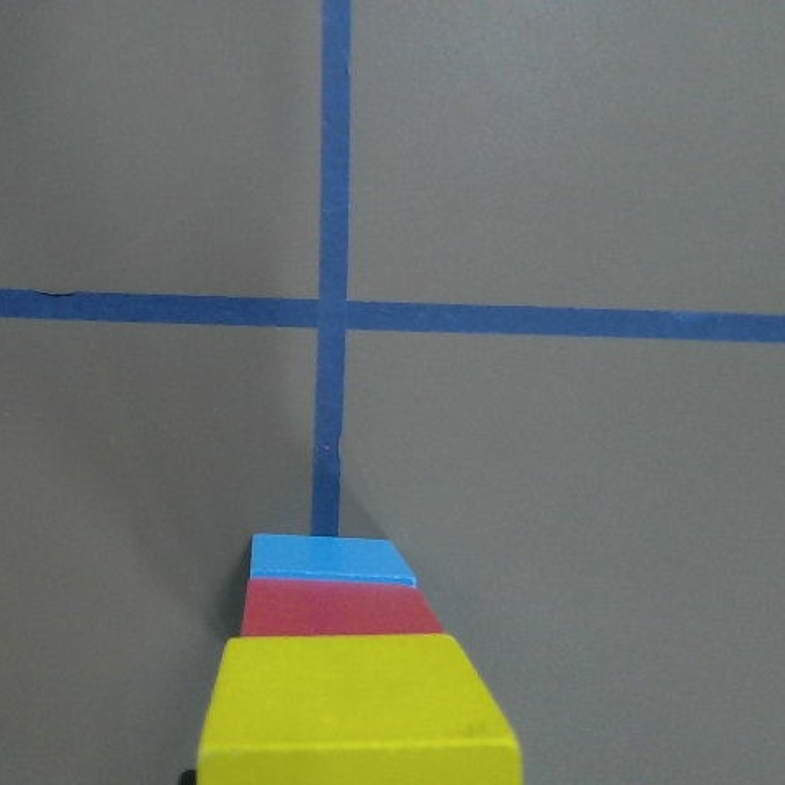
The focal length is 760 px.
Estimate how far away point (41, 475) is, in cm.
26.8
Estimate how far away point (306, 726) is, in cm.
13.0
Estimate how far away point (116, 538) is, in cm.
27.0
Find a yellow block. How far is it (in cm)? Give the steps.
Position in the image: (342, 710)
Edge pixels: (210, 709), (499, 709)
Size in pixels = 499 - 210 = 289 px
Actual size ≈ 5.1 cm
Depth = focal length * actual size / size in pixels = 760 * 5.1 / 289 = 13.4 cm
